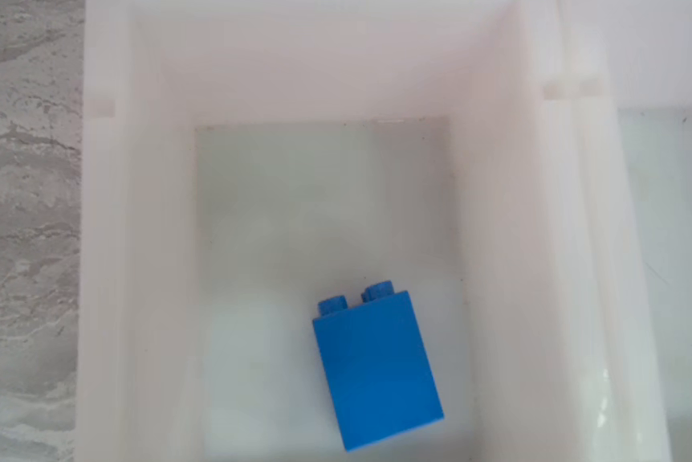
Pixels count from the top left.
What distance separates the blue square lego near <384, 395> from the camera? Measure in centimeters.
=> around 16.4 centimeters
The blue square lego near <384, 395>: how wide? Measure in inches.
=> around 1.2 inches
